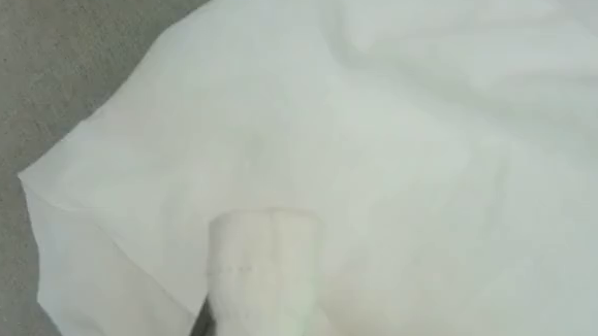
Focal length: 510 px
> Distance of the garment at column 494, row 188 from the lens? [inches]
Roughly 5.7 inches
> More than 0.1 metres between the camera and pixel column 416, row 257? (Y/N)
Y
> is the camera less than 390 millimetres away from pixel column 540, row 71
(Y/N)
Y
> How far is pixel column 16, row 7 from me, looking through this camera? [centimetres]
Roughly 22.7 centimetres
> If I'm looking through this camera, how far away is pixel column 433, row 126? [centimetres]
Roughly 15.5 centimetres
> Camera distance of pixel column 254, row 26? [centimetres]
Roughly 17.5 centimetres
